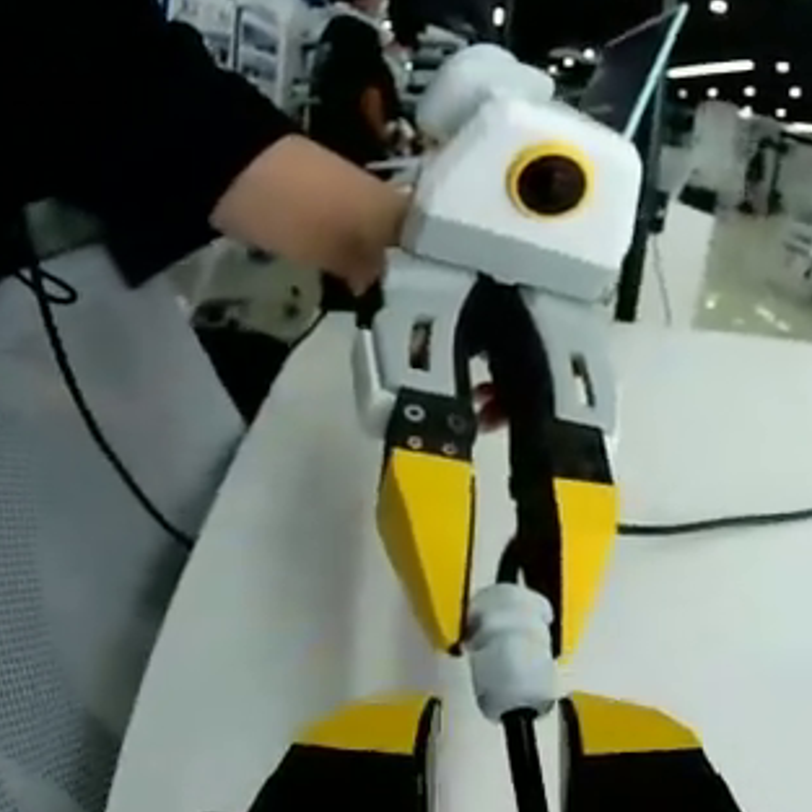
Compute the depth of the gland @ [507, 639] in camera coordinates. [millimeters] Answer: approx. 120 millimeters
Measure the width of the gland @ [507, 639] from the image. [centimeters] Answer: approx. 1.9 centimeters
